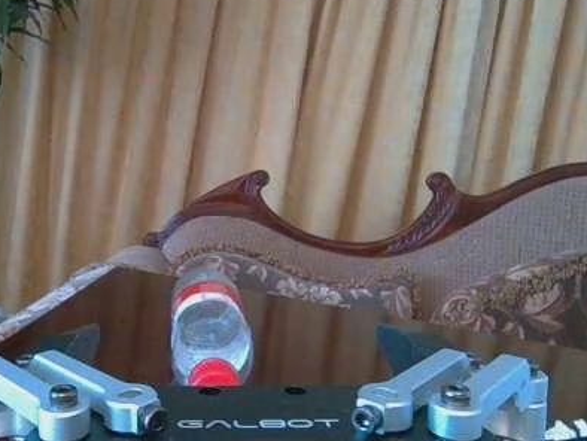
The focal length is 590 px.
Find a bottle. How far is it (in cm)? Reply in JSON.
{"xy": [212, 340], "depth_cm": 43.9}
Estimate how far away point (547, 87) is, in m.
2.241
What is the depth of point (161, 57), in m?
2.415
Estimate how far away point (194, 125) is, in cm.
242.8
